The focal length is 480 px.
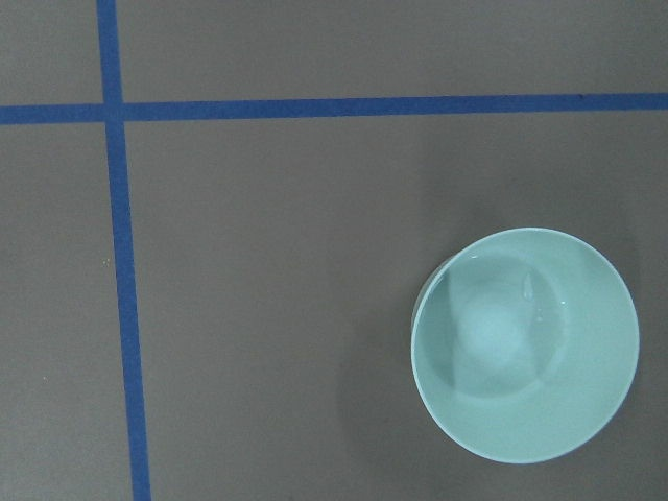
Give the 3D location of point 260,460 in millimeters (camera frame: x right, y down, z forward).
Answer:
(-43, 122, 284)

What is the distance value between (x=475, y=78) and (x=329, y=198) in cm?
10.9

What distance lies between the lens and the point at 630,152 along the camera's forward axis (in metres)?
0.29

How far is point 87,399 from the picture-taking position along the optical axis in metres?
0.27

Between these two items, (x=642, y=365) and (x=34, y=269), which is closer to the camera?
(x=34, y=269)

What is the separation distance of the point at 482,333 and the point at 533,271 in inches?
1.85

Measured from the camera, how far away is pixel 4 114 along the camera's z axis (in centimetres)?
25.8

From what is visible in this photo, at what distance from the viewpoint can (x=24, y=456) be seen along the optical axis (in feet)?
0.89

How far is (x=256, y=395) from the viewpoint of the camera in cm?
28.1

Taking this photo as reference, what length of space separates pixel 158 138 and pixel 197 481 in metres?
0.20

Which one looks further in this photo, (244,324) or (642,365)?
(642,365)

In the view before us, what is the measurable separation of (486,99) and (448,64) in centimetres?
3.0

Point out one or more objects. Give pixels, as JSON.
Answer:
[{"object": "little water", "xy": [522, 303]}]

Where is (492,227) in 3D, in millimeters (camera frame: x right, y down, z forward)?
(93, -15, 286)

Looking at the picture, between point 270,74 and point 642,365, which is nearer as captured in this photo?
point 270,74

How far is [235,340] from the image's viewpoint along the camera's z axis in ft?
0.91

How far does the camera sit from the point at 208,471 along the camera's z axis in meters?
0.28

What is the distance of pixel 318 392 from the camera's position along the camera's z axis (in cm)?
28.4
